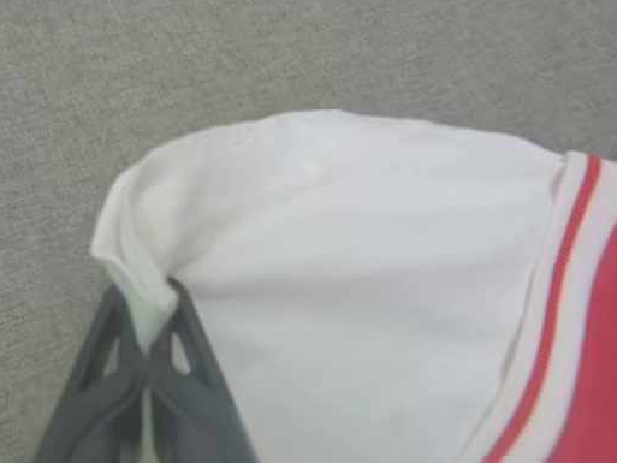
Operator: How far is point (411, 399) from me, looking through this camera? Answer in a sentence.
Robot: Point (411, 399) has a depth from the camera of 15.3 centimetres.
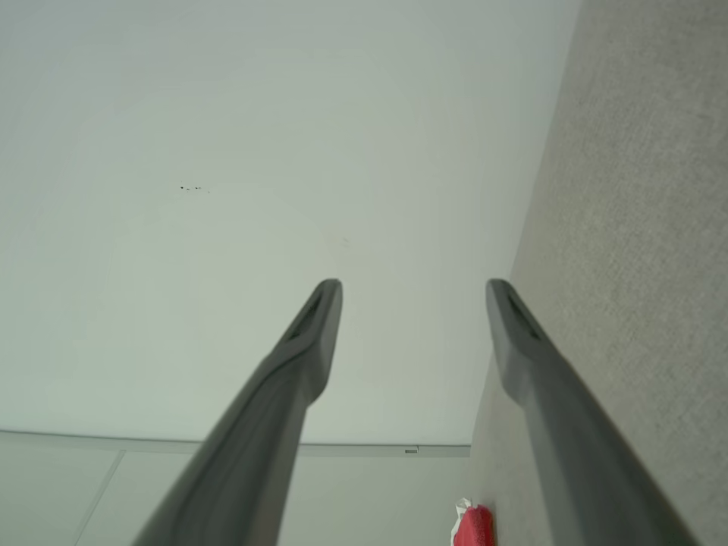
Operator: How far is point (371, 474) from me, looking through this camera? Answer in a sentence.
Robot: Point (371, 474) has a depth from the camera of 100.4 centimetres.
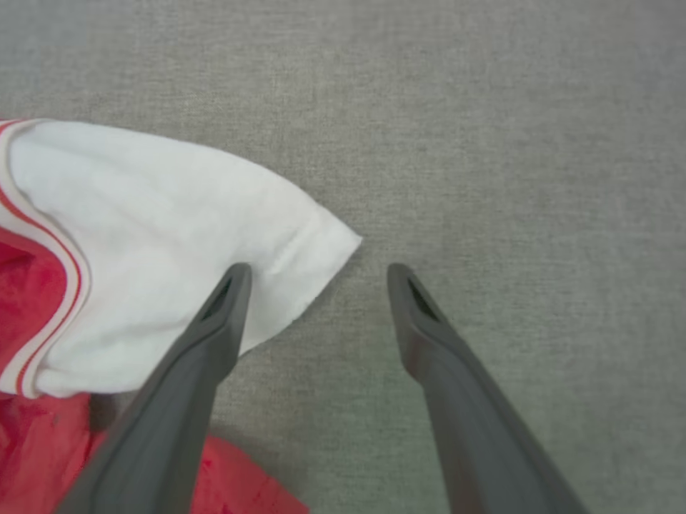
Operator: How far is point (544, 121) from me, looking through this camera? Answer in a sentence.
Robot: Point (544, 121) has a depth from the camera of 15.0 centimetres.
